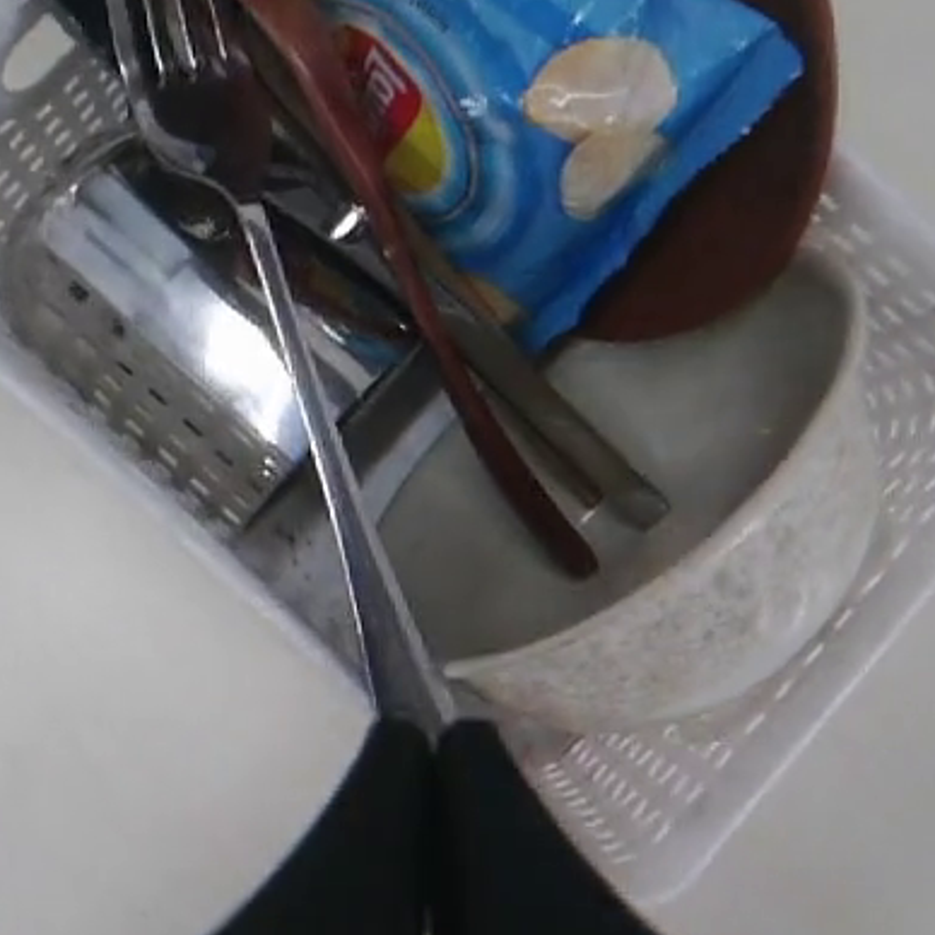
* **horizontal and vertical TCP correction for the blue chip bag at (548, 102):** 1 in to the right; 3 in up
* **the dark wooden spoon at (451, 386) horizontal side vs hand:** Right
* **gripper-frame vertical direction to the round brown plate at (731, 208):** Up
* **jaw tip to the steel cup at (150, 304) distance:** 6 in
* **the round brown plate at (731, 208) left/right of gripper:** Right
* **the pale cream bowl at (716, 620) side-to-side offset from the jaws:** 2 in to the right
